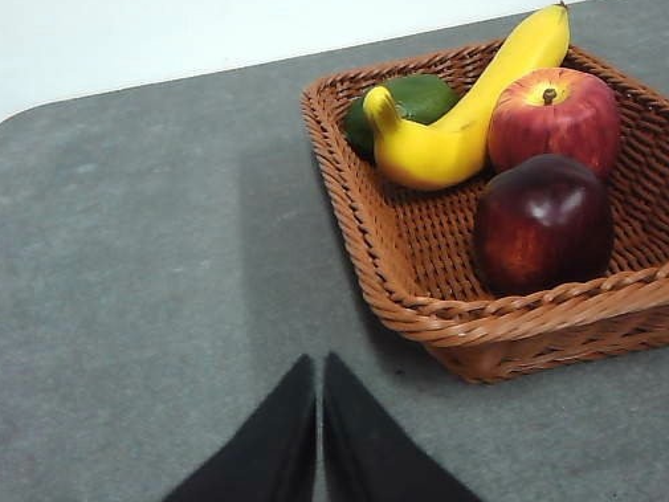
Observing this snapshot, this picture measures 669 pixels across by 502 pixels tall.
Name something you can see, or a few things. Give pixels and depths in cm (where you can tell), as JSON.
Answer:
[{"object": "brown wicker basket", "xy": [416, 268]}, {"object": "green fruit", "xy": [410, 101], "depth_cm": 40.2}, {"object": "red apple", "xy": [555, 119], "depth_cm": 31.5}, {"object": "yellow banana", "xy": [469, 107], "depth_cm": 38.3}, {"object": "plum", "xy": [542, 223], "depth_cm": 25.7}]

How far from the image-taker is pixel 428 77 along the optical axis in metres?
0.418

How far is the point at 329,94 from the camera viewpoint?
433mm

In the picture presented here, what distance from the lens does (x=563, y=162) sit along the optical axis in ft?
0.900

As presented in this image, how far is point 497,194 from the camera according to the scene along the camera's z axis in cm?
27.4

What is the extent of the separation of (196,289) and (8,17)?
461 mm

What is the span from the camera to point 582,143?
315 mm

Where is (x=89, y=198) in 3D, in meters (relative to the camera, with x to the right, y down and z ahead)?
(-0.195, -0.042, 0.475)

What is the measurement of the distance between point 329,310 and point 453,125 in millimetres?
140

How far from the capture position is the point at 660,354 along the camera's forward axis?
0.271m

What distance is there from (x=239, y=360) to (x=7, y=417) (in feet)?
0.374

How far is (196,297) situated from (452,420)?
6.52 inches

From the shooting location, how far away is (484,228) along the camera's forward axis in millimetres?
279

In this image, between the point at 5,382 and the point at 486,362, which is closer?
the point at 486,362

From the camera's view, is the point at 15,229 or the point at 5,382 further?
the point at 15,229

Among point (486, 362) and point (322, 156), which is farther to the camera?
point (322, 156)

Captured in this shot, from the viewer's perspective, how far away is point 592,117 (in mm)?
315

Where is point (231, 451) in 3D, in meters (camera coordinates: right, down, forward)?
(-0.015, 0.028, 0.086)
